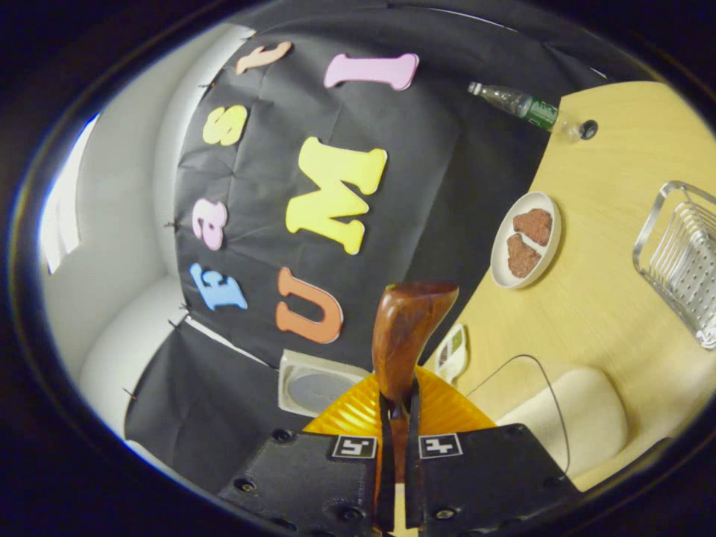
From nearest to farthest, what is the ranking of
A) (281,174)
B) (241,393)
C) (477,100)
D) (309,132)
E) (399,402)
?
(399,402) → (477,100) → (309,132) → (281,174) → (241,393)

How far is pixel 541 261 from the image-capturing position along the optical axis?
28.7 centimetres

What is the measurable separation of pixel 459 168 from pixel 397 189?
0.631 feet

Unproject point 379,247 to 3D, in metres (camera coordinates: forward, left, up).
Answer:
(0.756, -0.066, 0.074)

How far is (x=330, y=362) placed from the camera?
49.2 centimetres

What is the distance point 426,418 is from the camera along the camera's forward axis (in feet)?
0.25

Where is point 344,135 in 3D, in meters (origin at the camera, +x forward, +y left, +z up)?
(0.640, 0.058, 0.466)

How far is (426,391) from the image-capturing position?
0.10m

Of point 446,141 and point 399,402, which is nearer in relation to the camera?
point 399,402

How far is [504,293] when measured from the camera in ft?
1.36

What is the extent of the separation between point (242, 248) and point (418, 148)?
781 millimetres

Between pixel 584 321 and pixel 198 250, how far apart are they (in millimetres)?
1352

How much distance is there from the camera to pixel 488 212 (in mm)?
594

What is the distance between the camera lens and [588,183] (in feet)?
0.70

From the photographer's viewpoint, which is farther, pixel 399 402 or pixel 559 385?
pixel 559 385

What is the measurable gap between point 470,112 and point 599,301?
63.4 cm

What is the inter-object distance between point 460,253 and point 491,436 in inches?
26.77

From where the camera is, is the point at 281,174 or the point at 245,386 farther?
the point at 245,386

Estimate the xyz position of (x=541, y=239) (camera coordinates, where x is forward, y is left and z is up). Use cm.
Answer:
(32.0, -30.8, 6.0)

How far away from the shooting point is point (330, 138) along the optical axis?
659 mm

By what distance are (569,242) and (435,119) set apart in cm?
52.2

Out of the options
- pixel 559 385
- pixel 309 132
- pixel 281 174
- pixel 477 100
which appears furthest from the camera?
pixel 281 174

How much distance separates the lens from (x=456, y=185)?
59.1 centimetres
